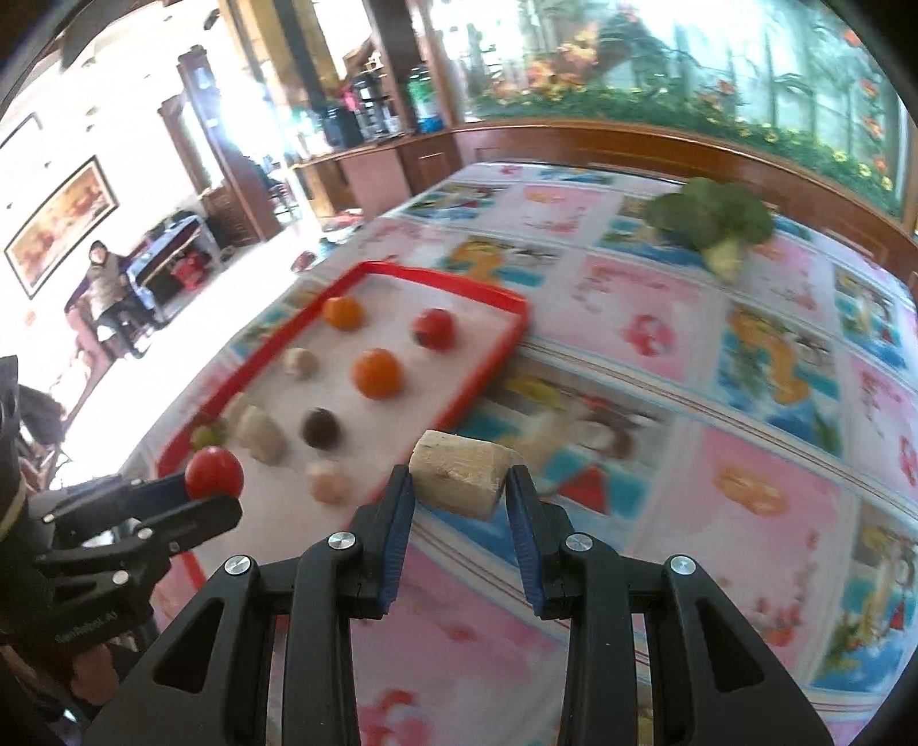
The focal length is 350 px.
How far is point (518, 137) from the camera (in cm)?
104.2
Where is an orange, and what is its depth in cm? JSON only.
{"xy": [374, 374], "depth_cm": 23.0}
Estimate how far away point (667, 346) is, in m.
0.221
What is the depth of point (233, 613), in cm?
4.9
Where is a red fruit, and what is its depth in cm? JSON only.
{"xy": [212, 472], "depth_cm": 13.0}
